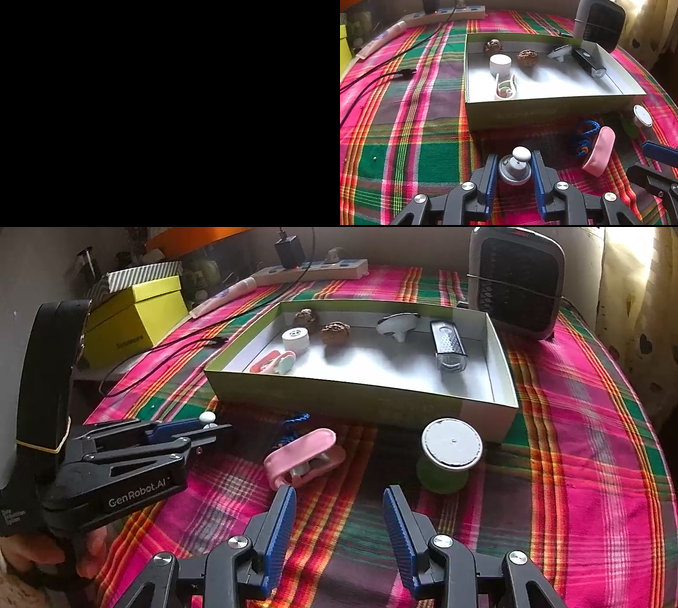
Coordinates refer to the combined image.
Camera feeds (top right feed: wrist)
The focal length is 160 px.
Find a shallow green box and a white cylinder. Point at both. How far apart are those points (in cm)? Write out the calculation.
Shallow green box: at (539, 109), depth ≈ 13.7 cm
White cylinder: at (500, 65), depth ≈ 18.4 cm
Offset in the image plane ≈ 6.7 cm
Depth offset = 18.4 - 13.7 = 4.7 cm
Straight-line distance = sqrt(offset in the image plane^2 + depth offset^2) = sqrt(6.7^2 + 4.7^2) = 8.2 cm
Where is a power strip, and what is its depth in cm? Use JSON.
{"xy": [473, 14], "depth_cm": 34.4}
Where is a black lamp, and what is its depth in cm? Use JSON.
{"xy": [588, 62], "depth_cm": 22.3}
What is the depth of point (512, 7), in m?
0.49
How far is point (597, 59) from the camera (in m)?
0.26
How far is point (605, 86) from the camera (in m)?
0.22
